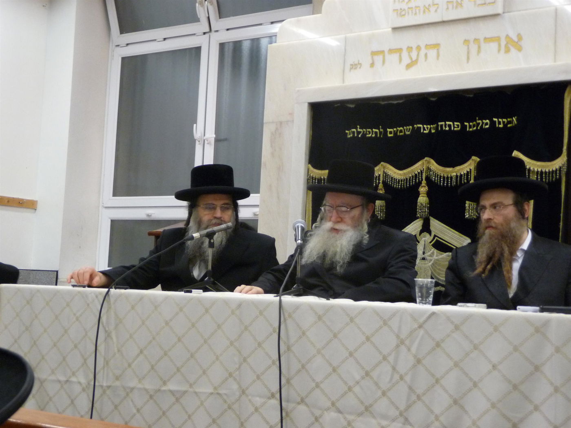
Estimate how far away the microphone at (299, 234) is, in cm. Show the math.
Edge pixels: (299, 219), (299, 246)
True size across the line of sight ≈ 9.9 cm
Apparent size = 246 - 219 = 27 px
Focal length ≈ 960 px
Depth = focal length · true size / apparent size = 960 · 9.9 / 27 = 352.0 cm
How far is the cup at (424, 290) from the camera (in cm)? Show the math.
Edge pixels: (424, 278), (424, 305)
True size across the line of sight ≈ 9.1 cm
Apparent size = 305 - 278 = 27 px
Depth = focal length · true size / apparent size = 960 · 9.1 / 27 = 323.6 cm
